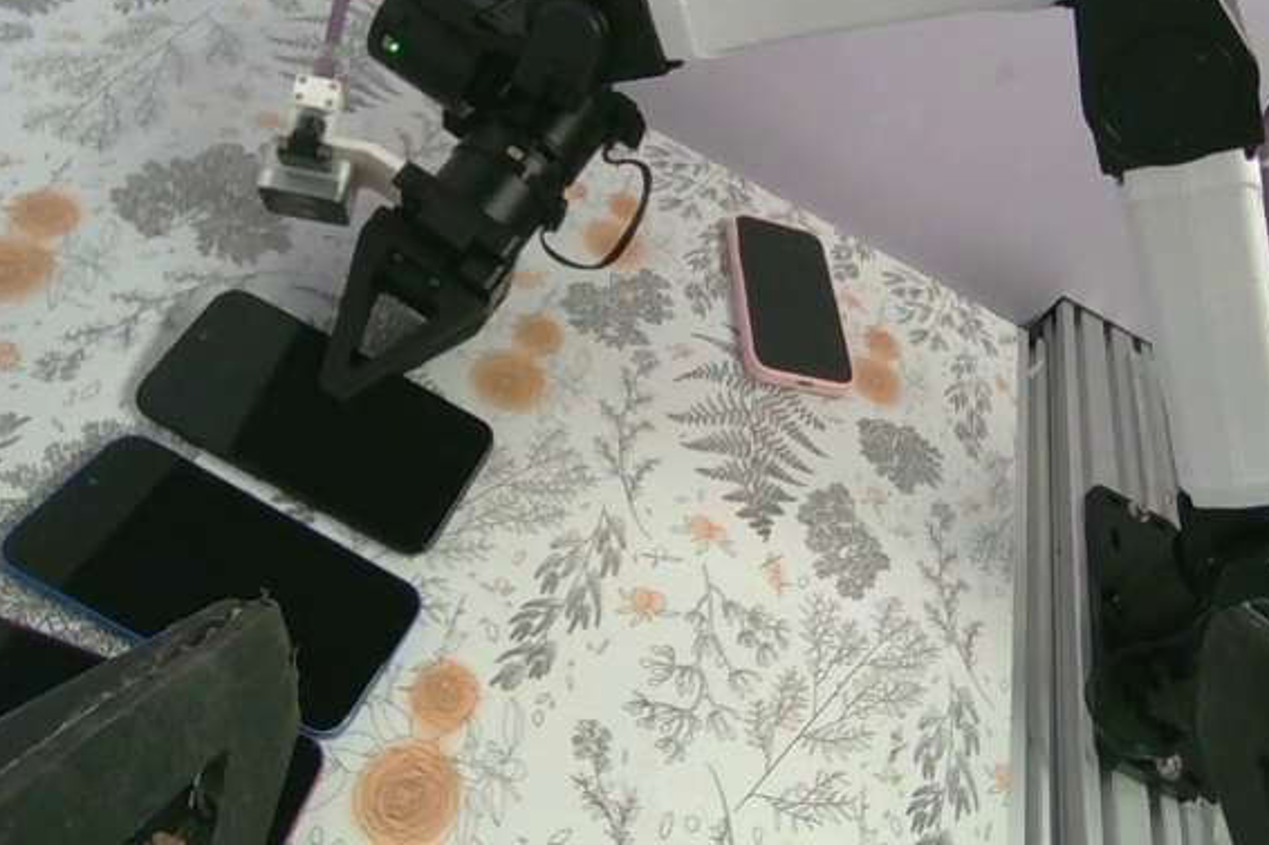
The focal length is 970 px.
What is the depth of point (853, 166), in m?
0.799
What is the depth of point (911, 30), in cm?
72.3
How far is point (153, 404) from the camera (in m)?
0.423
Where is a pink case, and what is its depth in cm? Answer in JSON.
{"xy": [763, 373], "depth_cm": 60.3}
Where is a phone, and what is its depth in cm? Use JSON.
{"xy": [149, 541], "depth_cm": 38.1}
